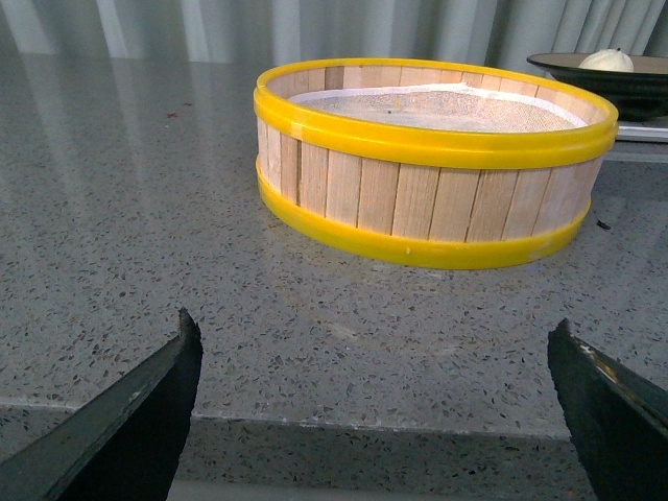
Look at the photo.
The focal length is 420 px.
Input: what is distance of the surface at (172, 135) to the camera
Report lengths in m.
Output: Depth: 0.379 metres.
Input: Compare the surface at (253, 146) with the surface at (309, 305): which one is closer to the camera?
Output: The surface at (309, 305) is closest.
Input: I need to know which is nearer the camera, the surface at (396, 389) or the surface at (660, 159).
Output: Looks like the surface at (396, 389).
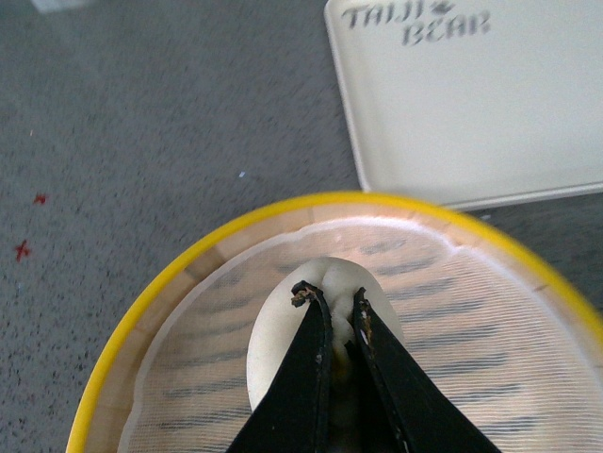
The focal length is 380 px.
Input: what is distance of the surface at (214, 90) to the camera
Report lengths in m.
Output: Depth: 0.336 metres.
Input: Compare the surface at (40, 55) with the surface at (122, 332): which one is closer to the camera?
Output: The surface at (122, 332) is closest.
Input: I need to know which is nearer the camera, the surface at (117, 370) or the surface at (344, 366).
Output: Looks like the surface at (344, 366).
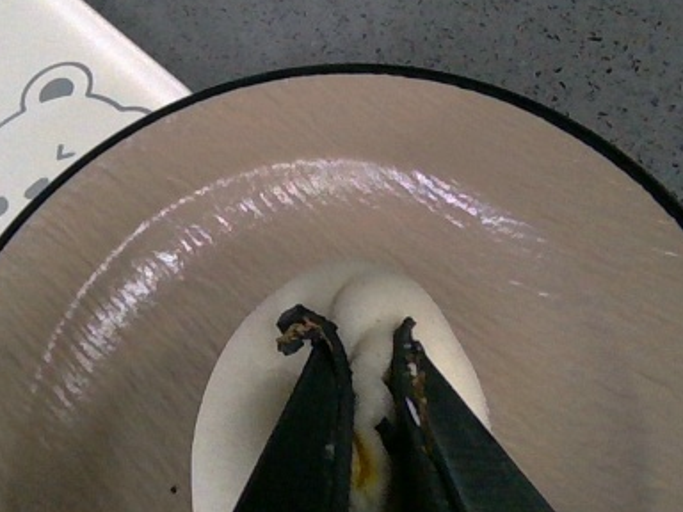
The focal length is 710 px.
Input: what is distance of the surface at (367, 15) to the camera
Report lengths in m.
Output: Depth: 0.297 metres.
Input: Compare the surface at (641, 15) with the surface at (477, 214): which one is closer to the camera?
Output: The surface at (477, 214) is closest.
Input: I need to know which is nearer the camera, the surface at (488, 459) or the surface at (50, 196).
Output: Looks like the surface at (488, 459).
